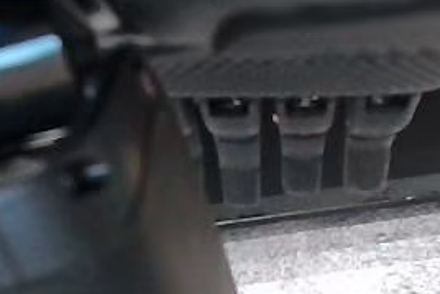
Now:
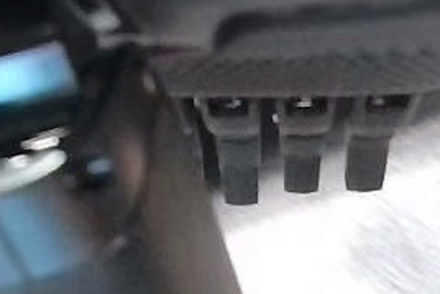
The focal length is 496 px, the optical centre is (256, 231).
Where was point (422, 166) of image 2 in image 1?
[361, 267]
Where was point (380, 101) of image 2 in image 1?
on the gripper
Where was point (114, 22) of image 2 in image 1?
on the gripper
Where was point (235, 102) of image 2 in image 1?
on the gripper
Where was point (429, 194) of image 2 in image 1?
out of view
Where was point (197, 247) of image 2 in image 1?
on the gripper
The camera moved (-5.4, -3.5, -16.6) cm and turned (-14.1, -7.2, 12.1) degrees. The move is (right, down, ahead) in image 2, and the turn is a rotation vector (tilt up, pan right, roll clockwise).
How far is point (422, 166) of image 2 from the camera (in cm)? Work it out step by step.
Match in image 1: (361, 267)
Lens distortion: small
Without the rotation = (361, 267) rotated by (14.1, 7.2, -12.1) degrees = (423, 113)
Shift in y = 113 - 166 = -53 px
Pixels from centre = 113 - 231 = -118 px
Depth = (focal length * move down - pixels from centre * move ahead) / shift = (496 * (-3.5) - (-118) * (-16.6)) / (-53) = (-1736 - 1958.8) / (-53) = -3694.8 / (-53) = 69.7 cm
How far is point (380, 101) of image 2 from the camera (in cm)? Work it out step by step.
Match in image 1: it moves with the camera, so can't triangulate
Depth ~ 11.4 cm
